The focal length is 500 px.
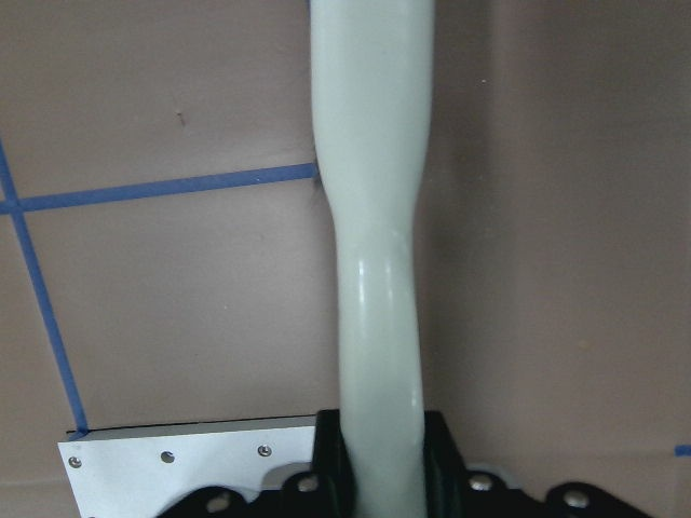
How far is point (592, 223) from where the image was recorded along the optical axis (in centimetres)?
34.6

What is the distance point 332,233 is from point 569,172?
6.58 inches

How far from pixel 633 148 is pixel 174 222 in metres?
0.320

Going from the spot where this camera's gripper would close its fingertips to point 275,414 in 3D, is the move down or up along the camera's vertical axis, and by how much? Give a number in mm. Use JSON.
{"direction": "down", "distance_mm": 67}

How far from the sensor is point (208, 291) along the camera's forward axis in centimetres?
37.8

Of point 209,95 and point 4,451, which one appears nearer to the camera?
point 209,95

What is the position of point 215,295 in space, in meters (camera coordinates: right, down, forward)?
(-0.100, 0.026, 0.378)

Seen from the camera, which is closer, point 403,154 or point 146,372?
point 403,154

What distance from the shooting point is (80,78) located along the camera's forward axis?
0.340 m

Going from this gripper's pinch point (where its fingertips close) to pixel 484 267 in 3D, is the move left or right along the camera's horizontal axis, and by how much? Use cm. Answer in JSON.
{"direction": "right", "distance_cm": 8.5}

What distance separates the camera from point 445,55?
322 mm

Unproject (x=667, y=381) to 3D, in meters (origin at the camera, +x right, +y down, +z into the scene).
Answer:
(0.239, 0.090, 0.374)

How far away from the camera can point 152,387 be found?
1.323 feet

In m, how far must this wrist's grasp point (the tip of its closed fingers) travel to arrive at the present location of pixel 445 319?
0.221

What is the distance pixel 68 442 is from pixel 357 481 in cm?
36.6

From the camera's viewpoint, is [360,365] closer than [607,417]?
Yes

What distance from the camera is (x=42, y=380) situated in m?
0.407

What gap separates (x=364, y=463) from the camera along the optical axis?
13.9 cm

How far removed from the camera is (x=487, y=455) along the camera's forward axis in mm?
401

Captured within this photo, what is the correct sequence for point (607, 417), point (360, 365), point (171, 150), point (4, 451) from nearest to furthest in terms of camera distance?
point (360, 365) < point (171, 150) < point (607, 417) < point (4, 451)

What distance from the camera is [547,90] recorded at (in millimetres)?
324

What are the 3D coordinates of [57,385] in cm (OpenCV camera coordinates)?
(-23.7, 10.2, 40.7)

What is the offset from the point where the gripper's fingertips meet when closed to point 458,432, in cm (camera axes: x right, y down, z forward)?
(7.5, 7.8, 23.7)

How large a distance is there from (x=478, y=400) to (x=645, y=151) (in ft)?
0.698

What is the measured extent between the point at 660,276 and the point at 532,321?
9.2cm

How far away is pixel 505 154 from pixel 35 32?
326mm

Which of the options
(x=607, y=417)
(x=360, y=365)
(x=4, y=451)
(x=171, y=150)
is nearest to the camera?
(x=360, y=365)
